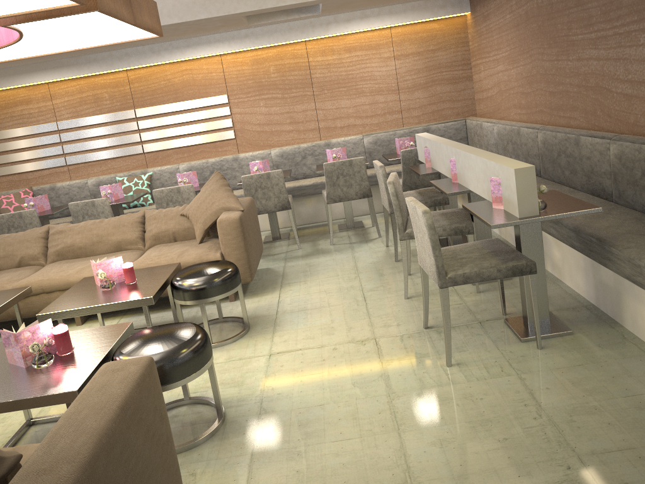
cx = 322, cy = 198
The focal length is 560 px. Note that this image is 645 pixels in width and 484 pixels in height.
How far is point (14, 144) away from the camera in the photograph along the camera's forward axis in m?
6.38

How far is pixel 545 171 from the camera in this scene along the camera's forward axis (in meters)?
4.23

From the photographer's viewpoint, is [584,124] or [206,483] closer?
[206,483]

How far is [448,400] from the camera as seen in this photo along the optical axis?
93.2 inches

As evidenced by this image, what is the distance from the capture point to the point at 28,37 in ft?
10.0

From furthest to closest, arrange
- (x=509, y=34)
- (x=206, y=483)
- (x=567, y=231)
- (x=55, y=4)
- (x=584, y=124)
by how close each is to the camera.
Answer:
1. (x=509, y=34)
2. (x=584, y=124)
3. (x=567, y=231)
4. (x=55, y=4)
5. (x=206, y=483)

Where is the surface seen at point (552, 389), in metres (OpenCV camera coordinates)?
(0.96, 0.80, 2.32)

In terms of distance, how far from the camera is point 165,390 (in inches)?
88.5

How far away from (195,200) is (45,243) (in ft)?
4.29

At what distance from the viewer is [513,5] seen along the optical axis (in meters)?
4.82

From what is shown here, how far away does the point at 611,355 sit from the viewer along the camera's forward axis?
2.51 m

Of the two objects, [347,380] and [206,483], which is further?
[347,380]

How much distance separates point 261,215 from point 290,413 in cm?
378

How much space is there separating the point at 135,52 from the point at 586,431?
5571 mm

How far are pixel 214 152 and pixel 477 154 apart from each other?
393 centimetres

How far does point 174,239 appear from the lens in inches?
172

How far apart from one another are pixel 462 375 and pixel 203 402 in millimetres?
1220

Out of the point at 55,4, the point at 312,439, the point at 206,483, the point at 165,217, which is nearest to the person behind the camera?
the point at 206,483

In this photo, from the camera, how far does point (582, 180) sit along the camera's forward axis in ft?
11.9

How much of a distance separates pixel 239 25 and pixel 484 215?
3871mm

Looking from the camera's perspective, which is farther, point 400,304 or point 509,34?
point 509,34

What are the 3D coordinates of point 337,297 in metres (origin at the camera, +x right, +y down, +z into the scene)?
(0.10, 0.67, 3.77)

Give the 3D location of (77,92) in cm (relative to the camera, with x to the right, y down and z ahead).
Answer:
(-278, -120, 630)
